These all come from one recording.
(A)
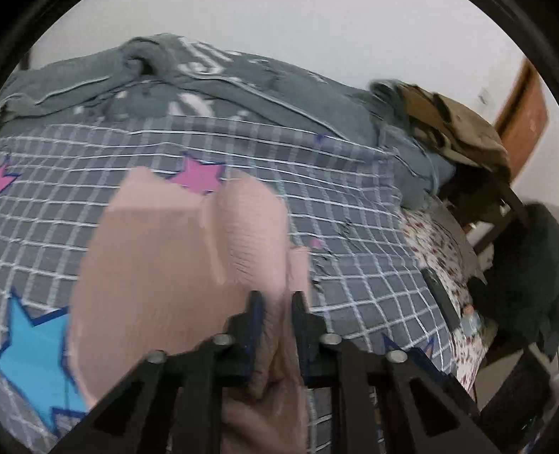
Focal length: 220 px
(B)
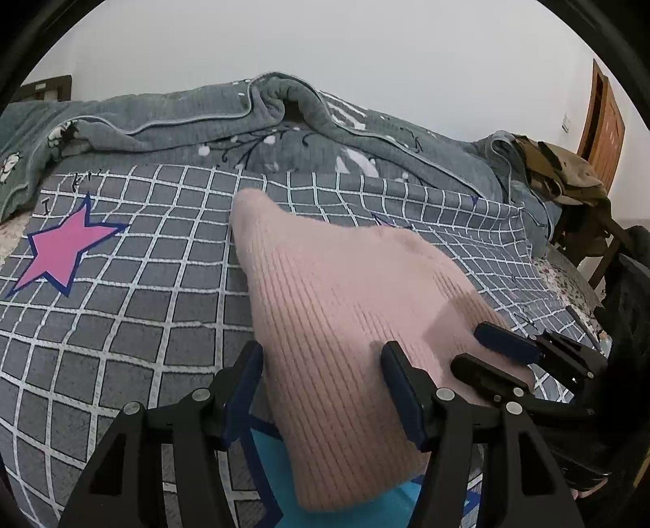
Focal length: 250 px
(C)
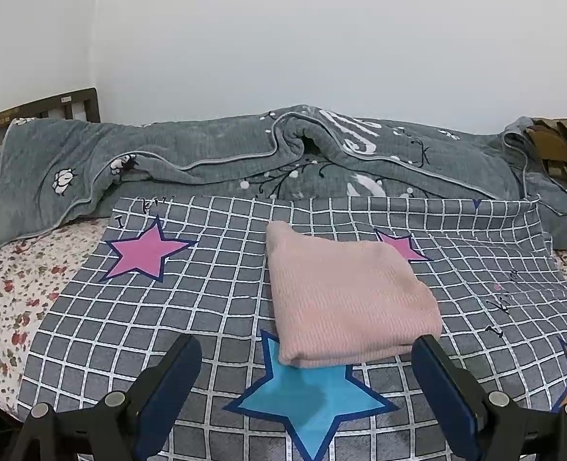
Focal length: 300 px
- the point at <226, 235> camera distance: 55.5 cm
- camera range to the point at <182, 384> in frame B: 12.7 cm
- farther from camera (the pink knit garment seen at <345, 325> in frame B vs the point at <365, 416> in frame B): The pink knit garment seen at <345, 325> in frame B
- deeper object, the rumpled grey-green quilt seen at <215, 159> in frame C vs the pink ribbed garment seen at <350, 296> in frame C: The rumpled grey-green quilt
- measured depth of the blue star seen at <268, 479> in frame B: 9.8 cm
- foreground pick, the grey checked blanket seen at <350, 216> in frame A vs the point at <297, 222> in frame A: The point at <297, 222> in frame A
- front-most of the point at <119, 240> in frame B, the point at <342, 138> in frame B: The point at <119, 240> in frame B
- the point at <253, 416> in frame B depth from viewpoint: 12.3 cm
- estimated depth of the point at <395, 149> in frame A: 46.3 cm
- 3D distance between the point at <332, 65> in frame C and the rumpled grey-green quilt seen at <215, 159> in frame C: 54.7 cm
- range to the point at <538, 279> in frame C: 44.3 cm
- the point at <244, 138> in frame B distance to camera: 35.1 cm
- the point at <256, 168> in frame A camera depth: 38.6 cm
